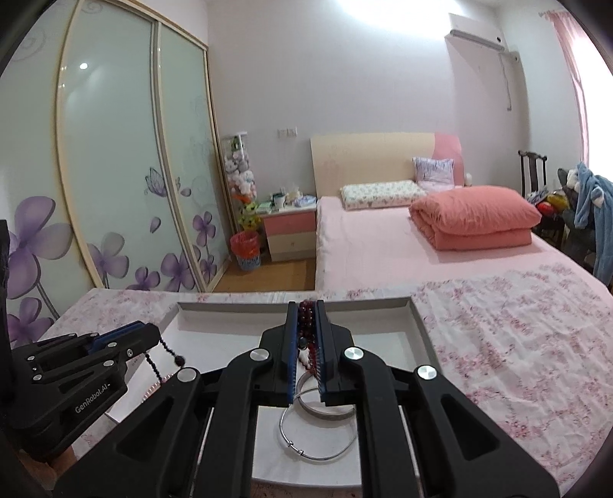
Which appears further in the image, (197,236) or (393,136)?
(393,136)

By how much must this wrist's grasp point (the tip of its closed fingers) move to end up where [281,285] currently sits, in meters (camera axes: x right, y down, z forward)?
(-0.186, 0.239, 1.622)

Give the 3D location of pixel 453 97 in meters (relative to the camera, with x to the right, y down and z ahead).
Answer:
(1.470, -1.509, 1.653)

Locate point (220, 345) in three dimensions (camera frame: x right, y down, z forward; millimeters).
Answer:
(-109, 123, 270)

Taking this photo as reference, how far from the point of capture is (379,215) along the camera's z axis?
1.544 m

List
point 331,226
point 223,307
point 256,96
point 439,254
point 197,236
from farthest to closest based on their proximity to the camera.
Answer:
point 256,96, point 197,236, point 331,226, point 439,254, point 223,307

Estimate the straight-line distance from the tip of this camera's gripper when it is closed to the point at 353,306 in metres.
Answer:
0.163

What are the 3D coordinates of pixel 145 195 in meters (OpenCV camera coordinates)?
(-0.936, -0.312, 1.122)

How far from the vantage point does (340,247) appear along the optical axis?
1207mm

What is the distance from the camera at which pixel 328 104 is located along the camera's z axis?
1.842 m

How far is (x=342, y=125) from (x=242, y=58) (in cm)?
120.7

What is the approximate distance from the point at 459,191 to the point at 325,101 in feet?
4.703

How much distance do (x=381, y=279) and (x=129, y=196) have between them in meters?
1.315

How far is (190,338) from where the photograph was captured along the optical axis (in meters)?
0.283

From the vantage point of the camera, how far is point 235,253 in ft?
6.496

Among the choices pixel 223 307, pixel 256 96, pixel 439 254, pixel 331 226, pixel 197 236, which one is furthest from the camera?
pixel 256 96

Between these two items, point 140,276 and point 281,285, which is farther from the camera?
point 281,285

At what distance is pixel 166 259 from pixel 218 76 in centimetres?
181.3

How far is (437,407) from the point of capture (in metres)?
0.048

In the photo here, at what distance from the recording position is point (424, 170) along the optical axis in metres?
1.831

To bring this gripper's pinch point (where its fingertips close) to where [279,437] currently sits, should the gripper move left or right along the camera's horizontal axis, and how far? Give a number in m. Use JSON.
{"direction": "left", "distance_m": 0.024}

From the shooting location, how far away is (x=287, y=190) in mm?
2182

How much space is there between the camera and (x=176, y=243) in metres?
1.418

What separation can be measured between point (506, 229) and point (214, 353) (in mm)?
1295

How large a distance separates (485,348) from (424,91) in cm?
238.3

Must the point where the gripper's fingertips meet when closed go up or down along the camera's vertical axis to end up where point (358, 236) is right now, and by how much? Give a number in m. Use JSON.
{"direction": "up", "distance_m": 0.106}

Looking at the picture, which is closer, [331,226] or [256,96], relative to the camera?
[331,226]
